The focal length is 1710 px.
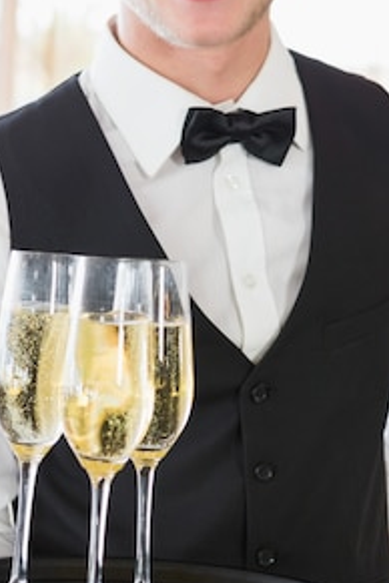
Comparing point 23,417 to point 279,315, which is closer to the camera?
point 23,417

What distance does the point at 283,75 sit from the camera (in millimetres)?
1708

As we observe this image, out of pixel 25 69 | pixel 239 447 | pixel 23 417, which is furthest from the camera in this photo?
pixel 25 69

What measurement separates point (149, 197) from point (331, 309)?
0.21 m

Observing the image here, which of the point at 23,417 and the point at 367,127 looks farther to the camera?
the point at 367,127

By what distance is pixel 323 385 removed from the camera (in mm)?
1561

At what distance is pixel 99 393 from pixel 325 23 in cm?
691

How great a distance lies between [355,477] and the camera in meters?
1.61

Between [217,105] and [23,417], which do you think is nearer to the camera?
[23,417]

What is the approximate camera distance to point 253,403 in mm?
1516

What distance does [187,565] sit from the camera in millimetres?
1368

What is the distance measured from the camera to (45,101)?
1.62 meters

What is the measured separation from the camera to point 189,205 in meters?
1.63

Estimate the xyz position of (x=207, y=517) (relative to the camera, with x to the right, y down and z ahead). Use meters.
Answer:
(0.01, 0.20, 1.52)

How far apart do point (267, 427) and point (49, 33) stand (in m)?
5.88

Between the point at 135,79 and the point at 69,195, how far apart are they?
150 mm

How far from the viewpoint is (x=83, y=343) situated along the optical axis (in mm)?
1164

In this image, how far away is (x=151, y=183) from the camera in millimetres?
1633

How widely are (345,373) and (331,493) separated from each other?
0.11 m

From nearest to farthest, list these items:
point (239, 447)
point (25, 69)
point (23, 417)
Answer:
point (23, 417)
point (239, 447)
point (25, 69)

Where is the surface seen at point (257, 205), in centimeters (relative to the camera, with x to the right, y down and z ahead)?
(6, -8, 165)

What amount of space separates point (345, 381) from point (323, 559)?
17 cm

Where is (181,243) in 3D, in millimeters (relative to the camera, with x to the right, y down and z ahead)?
(-12, -45, 1614)
